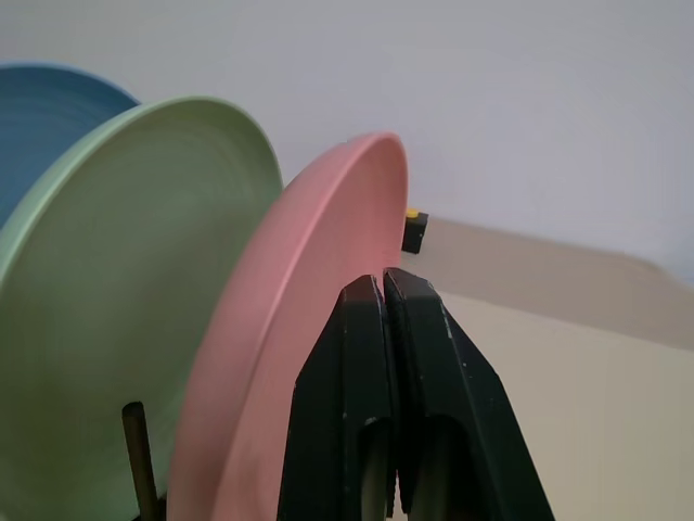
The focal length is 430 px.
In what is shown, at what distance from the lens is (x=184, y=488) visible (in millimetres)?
86

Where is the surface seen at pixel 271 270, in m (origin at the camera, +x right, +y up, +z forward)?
(-0.015, -0.002, 0.093)

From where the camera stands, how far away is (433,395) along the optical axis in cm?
6.1

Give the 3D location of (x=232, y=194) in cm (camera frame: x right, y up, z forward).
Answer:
(-5.4, 3.2, 21.0)

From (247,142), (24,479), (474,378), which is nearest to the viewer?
(474,378)

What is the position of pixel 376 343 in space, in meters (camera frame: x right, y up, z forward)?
(0.005, -0.013, 0.067)

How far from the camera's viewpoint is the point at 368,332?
69 mm

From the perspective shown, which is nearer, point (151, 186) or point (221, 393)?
point (221, 393)

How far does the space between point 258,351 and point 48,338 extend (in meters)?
0.09

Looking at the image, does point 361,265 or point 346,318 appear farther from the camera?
point 361,265

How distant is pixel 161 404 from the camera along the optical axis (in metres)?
0.18

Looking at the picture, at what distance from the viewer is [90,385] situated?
0.16 m

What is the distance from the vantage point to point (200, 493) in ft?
0.28

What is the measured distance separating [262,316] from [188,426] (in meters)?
0.03

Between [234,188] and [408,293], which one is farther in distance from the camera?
[234,188]

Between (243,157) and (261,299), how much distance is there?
131 mm

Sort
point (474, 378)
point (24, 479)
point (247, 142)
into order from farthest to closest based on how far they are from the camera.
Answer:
point (247, 142), point (24, 479), point (474, 378)

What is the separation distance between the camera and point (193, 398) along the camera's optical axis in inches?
3.48

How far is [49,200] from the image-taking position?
0.354 ft

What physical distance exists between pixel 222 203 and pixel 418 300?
0.15 m

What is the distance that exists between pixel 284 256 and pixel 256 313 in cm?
1.4

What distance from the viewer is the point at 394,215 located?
8.55 inches

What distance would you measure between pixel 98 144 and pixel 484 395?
118 mm
